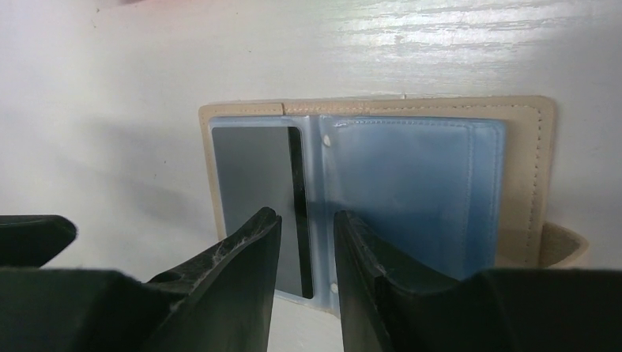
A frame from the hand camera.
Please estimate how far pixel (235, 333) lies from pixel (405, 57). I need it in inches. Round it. about 4 inches
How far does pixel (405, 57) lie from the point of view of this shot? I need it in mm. about 123 millimetres
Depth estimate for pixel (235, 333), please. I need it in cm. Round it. about 7 centimetres
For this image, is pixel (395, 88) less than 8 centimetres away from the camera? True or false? false
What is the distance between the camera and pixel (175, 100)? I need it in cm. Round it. about 20 centimetres
